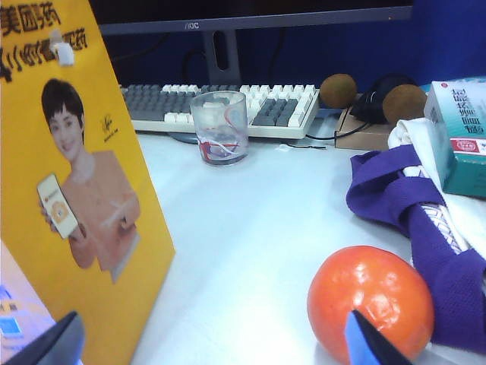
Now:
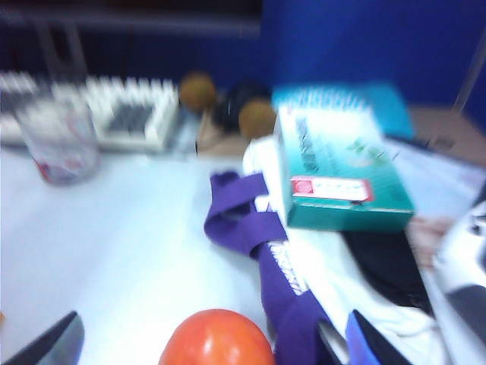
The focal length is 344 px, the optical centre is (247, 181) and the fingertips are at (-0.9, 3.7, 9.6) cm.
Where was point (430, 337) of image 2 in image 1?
out of view
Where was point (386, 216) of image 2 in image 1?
out of view
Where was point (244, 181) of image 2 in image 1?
[392, 151]
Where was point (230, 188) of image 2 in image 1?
[375, 158]
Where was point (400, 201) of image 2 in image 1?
out of view
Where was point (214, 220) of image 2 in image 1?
[357, 191]
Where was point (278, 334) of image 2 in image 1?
[434, 287]
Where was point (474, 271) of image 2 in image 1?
out of view
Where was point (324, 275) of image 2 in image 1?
out of view
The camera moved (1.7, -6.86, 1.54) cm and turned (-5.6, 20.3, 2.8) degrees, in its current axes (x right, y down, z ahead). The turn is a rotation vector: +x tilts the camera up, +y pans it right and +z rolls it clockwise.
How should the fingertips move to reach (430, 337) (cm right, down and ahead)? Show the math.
In image 1: out of view, so can't triangulate
Depth ≈ 25.5 cm
Right of the camera = (x − centre x) × depth ÷ focal length = (430 − 247) × 25.5 ÷ 344 = 13.6 cm
Down from the camera = (y − centre y) × depth ÷ focal length = (337 − 181) × 25.5 ÷ 344 = 11.6 cm
Offset = (right, down, depth) − fingertips = (13.6, 11.6, 25.5) − (-0.9, 3.7, 9.6) = (14.5, 7.9, 15.9) cm
Between the fingers? no
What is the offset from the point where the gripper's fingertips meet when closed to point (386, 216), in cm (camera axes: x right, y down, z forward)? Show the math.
In image 1: out of view, so can't triangulate
Depth ≈ 29.4 cm
Right of the camera = (x − centre x) × depth ÷ focal length = (386 − 247) × 29.4 ÷ 344 = 11.9 cm
Down from the camera = (y − centre y) × depth ÷ focal length = (216 − 181) × 29.4 ÷ 344 = 3.0 cm
Offset = (right, down, depth) − fingertips = (11.9, 3.0, 29.4) − (-0.9, 3.7, 9.6) = (12.8, -0.7, 19.8) cm
Between the fingers? no
